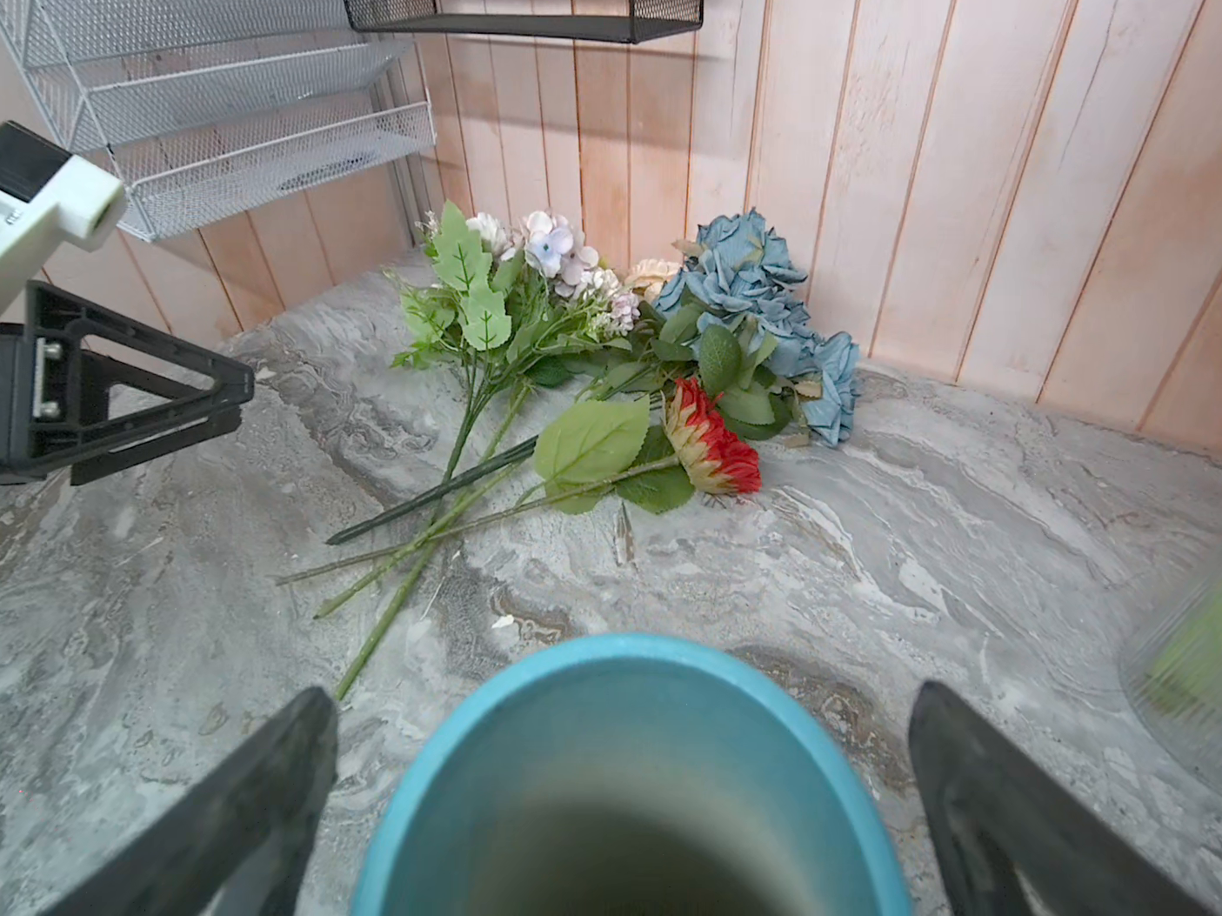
Assess: is the broad leaf near [592, 443] too wide for a finger spread of 3 cm? (yes/no)
Yes.
How should the red flower near [720, 461] be displaced, using the camera's left/right, up/down and forward/back directions, so that it sits where the broad leaf near [592, 443] is? Give it in cm. Count right and down and forward as positive.
-8.4, -0.9, 2.6
